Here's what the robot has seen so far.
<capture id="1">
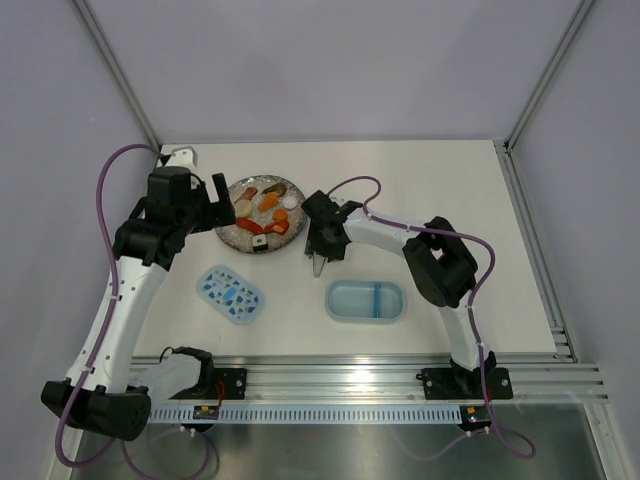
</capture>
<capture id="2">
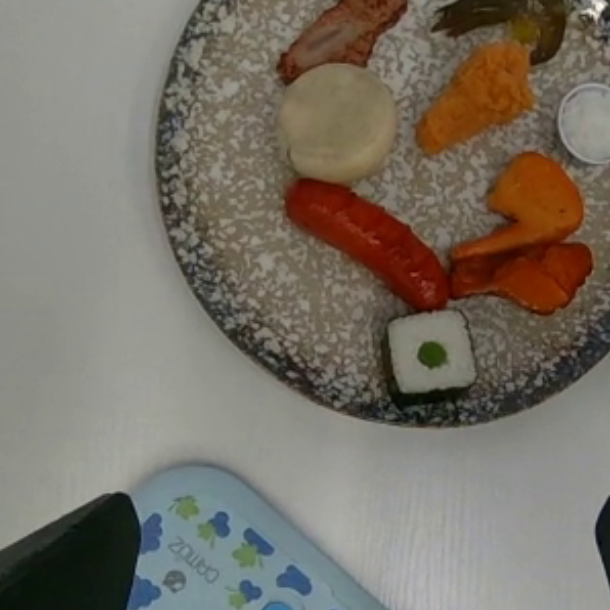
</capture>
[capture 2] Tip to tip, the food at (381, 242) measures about 9.2 centimetres.
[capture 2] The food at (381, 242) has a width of 2.9 centimetres.
